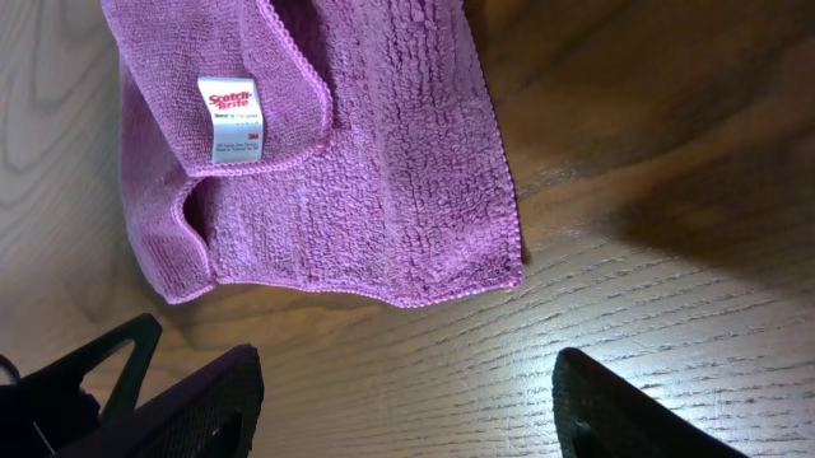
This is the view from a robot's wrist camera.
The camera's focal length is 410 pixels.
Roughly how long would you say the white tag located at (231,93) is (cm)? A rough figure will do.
3 cm
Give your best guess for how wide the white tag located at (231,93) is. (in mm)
20 mm
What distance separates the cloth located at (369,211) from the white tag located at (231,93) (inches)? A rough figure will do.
3 in
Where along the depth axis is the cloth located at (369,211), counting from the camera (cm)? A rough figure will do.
16 cm
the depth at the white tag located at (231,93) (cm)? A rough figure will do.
16 cm
